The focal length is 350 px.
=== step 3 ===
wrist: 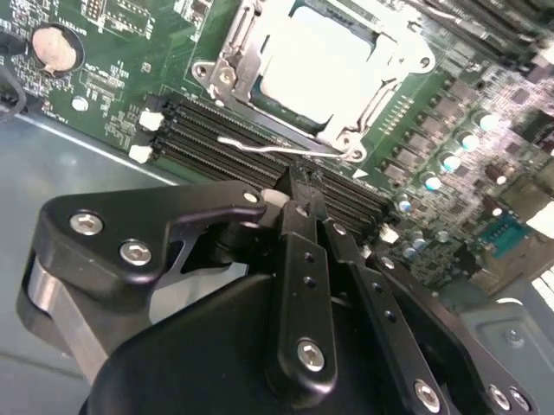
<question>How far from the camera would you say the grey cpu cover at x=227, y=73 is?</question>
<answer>16.6 cm</answer>
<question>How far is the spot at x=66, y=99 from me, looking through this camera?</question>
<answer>18.2 cm</answer>
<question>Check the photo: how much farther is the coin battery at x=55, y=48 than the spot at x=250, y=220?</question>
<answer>5.5 cm</answer>
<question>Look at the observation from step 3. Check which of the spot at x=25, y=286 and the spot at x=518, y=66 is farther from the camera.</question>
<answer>the spot at x=518, y=66</answer>
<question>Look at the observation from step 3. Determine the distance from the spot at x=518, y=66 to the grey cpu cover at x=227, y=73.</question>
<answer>13.3 cm</answer>
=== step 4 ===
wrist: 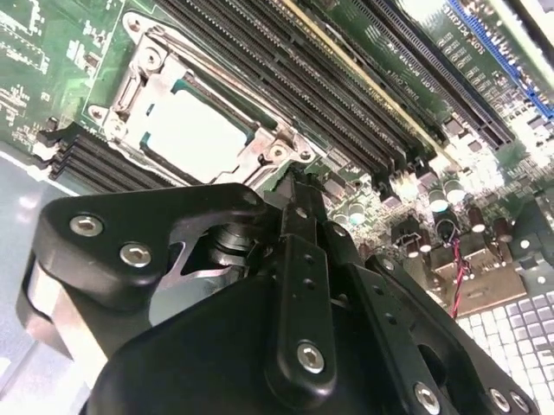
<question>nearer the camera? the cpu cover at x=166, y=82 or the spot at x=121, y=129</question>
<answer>the cpu cover at x=166, y=82</answer>
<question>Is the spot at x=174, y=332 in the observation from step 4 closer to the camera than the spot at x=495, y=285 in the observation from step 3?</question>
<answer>yep</answer>
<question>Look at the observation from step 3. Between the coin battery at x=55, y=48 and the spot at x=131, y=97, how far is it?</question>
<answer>3.9 cm</answer>
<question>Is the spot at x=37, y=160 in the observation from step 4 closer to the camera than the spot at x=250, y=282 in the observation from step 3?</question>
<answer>nope</answer>
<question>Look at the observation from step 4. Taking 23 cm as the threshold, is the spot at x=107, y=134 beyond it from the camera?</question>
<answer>nope</answer>
